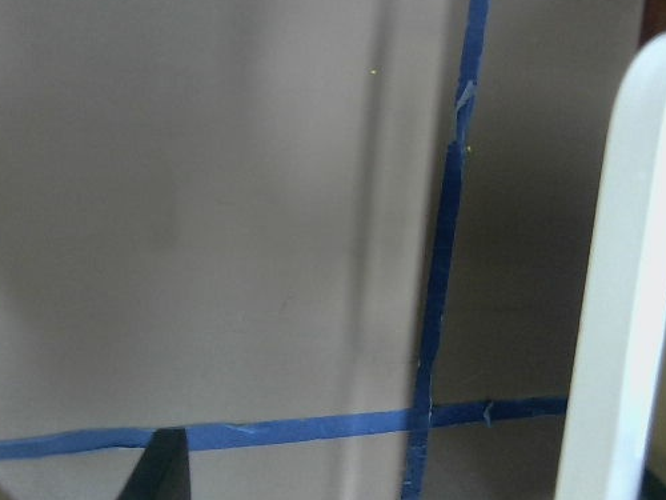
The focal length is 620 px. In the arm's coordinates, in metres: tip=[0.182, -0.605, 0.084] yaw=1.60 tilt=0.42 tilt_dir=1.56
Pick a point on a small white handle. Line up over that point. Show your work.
Small white handle: at (621, 295)
Where the gripper would land: (262, 336)
Error right in the picture ≈ 0.021 m
Error up in the picture ≈ 0.048 m
Picture right, in the arm's axes = (cos(yaw), sin(yaw)) = (cos(1.60), sin(1.60)) = (-0.029, 1.000)
Picture up, in the arm's axes = (-sin(yaw), cos(yaw)) = (-1.000, -0.029)
Move = error right * picture right + error up * picture up = 0.021 * (-0.029, 1.000) + 0.048 * (-1.000, -0.029) = (-0.049, 0.020) m
New position = tip + move = (0.182, -0.605) + (-0.049, 0.020) = (0.133, -0.585) m
Length of the move = sqrt((-0.049)^2 + 0.020^2) = 0.053 m
Lined up already (within 0.02 m)? 0.053 >= 0.02, so no
